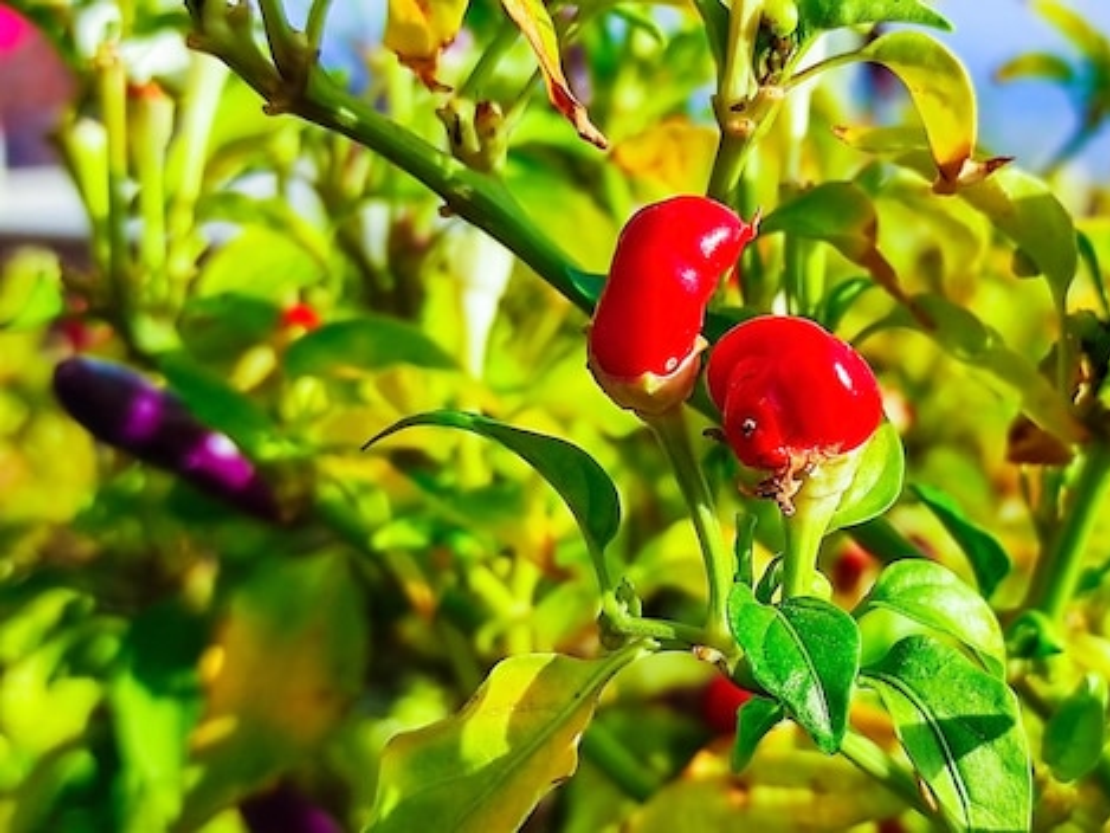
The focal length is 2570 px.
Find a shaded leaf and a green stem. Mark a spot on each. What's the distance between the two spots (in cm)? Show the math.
Shaded leaf: pixel (543, 460), depth ≈ 26.4 cm
Green stem: pixel (405, 155), depth ≈ 27.7 cm
Difference across the image ≈ 3.6 cm
Depth difference = 27.7 − 26.4 = 1.3 cm
Distance = √(difference across the image² + depth difference²) = √(3.6² + 1.3²) = 3.8 cm
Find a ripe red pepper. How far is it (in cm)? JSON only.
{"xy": [661, 299], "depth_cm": 24.5}
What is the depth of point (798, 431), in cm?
24.4
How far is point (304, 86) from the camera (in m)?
0.27
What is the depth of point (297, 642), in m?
0.38
